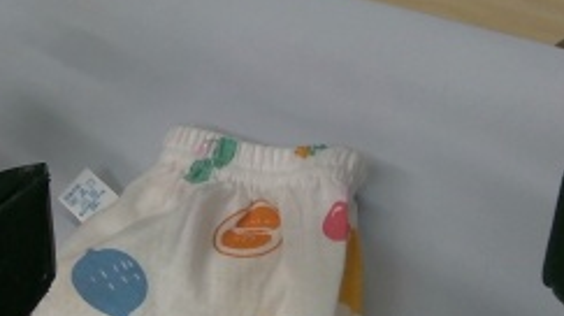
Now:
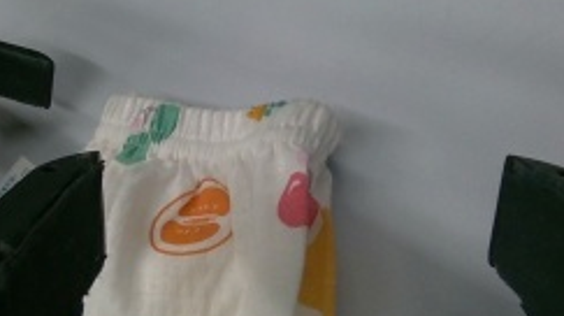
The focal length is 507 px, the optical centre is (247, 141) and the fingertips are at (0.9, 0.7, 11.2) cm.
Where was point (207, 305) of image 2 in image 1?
[261, 296]
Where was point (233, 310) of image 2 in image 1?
[279, 301]
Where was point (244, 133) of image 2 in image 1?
[292, 167]
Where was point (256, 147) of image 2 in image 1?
[304, 179]
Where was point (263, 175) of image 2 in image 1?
[311, 200]
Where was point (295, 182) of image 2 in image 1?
[338, 208]
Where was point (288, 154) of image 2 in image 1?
[332, 186]
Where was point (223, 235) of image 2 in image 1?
[274, 244]
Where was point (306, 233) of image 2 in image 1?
[345, 246]
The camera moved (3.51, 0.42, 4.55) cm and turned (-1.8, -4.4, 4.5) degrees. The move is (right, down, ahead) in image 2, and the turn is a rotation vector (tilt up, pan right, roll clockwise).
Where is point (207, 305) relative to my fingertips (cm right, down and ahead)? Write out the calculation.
Same point in image 1: (261, 296)
Lens distortion: small
With the camera's turn undone = (261, 296) rotated by (1.8, 4.4, -4.5) degrees = (311, 277)
Disparity in x = 311 − 207 = 104 px
Pixels from centre = 311 − 247 = 64 px
Depth = (focal length × move right − pixels from centre × move ahead) / disparity = (507 × 3.51 − 64 × 4.55) / 104 = (1779.57 − 291.2) / 104 = 1488.37 / 104 = 14.3 cm
Right of the camera = (x − centre x) × depth / focal length = (207 − 247) × 14.3 / 507 = -1.1 cm
Down from the camera = (y − centre y) × depth / focal length = (305 − 141) × 14.3 / 507 = 4.6 cm
From the fingertips = (right, down, depth) − fingertips = (-1.1, 4.6, 14.3) − (0.9, 0.7, 11.2) = (-2.0, 3.9, 3.1) cm
Between the fingers? no
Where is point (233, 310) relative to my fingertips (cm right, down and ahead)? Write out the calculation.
Same point in image 1: (279, 301)
Lens distortion: small
With the camera's turn undone = (279, 301) rotated by (1.8, 4.4, -4.5) degrees = (330, 280)
Disparity in x = 330 − 233 = 97 px
Pixels from centre = 330 − 247 = 83 px
Depth = (focal length × move right − pixels from centre × move ahead) / disparity = (507 × 3.51 − 83 × 4.55) / 97 = (1779.57 − 377.65) / 97 = 1401.92 / 97 = 14.5 cm
Right of the camera = (x − centre x) × depth / focal length = (233 − 247) × 14.5 / 507 = -0.4 cm
Down from the camera = (y − centre y) × depth / focal length = (310 − 141) × 14.5 / 507 = 4.8 cm
From the fingertips = (right, down, depth) − fingertips = (-0.4, 4.8, 14.5) − (0.9, 0.7, 11.2) = (-1.3, 4.1, 3.3) cm
Between the fingers? no
